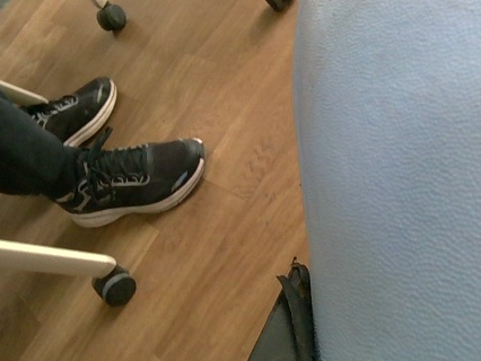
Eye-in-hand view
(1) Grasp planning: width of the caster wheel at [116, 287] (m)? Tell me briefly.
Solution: To fit around the caster wheel at [116, 287], the fingers should spread 0.049 m.
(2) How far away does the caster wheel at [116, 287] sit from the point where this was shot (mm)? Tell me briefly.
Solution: In camera coordinates, the caster wheel at [116, 287] has a depth of 642 mm.
